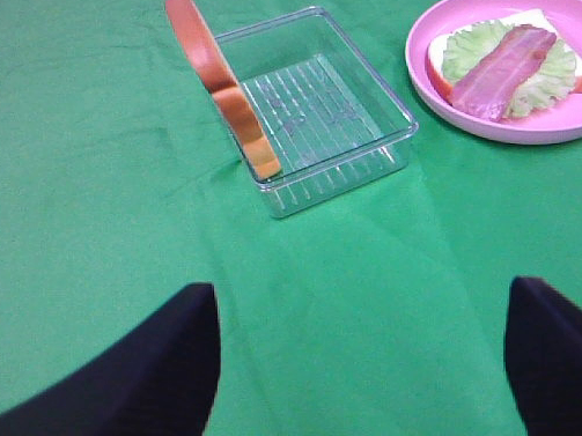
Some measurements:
[request] How far is the lettuce near (551,85) from my fingertips? (in inches) Tell me briefly.
[reply] Close to 16.5 inches.
